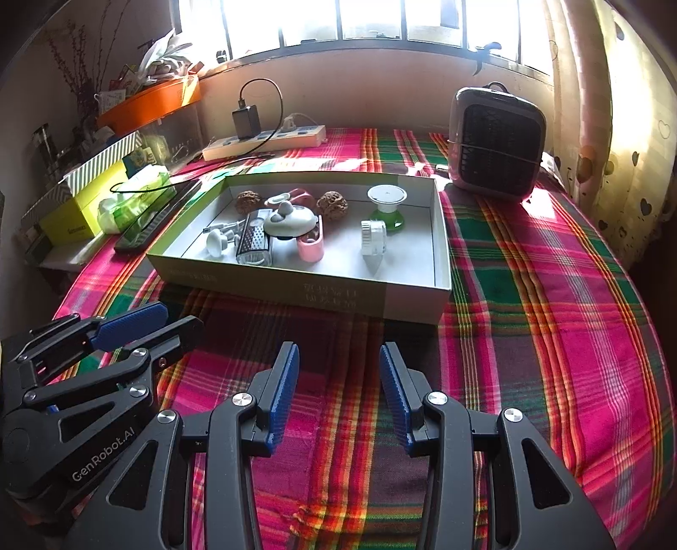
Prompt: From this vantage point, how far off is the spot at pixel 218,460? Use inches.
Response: 2.0 inches

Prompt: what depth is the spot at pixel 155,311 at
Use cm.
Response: 13.7 centimeters

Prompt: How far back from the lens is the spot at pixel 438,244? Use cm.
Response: 19.1 centimeters

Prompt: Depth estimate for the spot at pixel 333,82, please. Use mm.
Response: 452 millimeters

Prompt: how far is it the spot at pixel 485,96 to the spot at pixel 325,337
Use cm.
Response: 28.6 centimeters

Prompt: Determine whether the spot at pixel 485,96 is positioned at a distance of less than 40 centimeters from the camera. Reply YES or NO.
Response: YES

